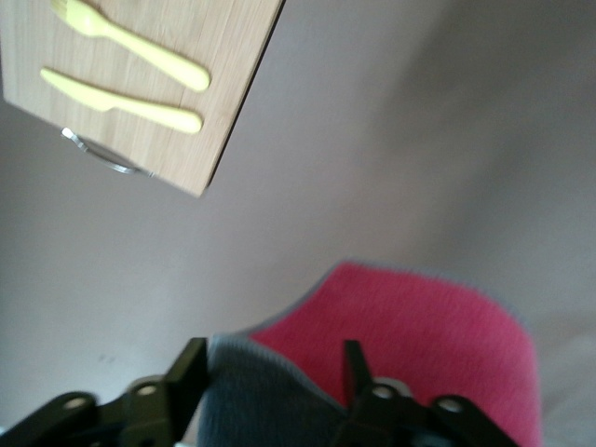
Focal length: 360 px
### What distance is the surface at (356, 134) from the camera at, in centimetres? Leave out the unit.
37.1

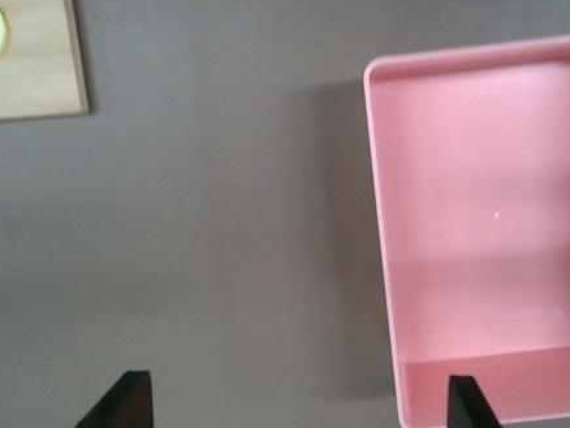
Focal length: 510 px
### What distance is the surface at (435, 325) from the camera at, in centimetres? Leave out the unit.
51.6

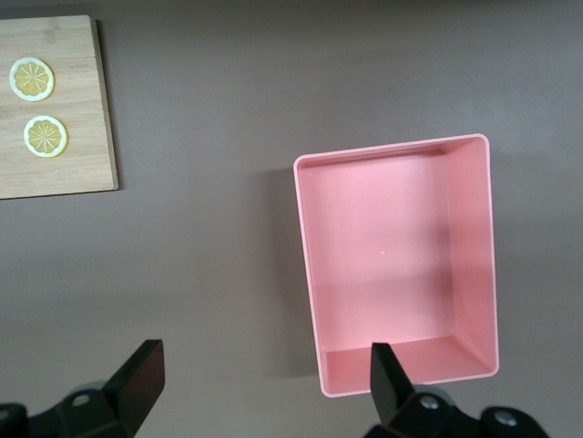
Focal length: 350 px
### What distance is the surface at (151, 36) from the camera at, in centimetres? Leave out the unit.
49.7

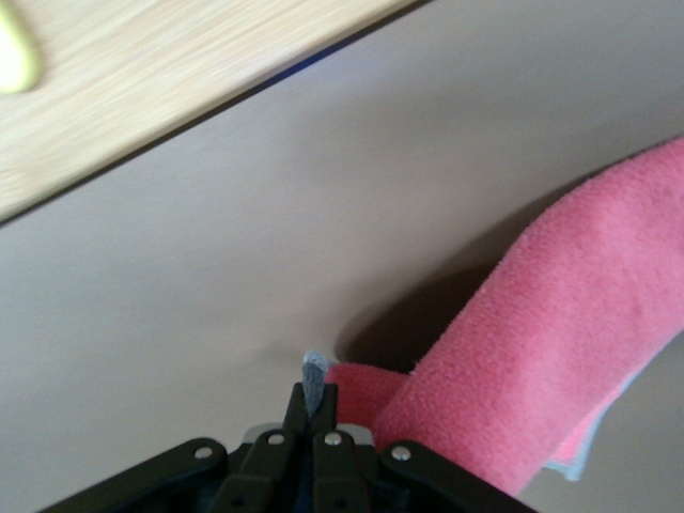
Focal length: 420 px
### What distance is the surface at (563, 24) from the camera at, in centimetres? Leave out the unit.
14.5

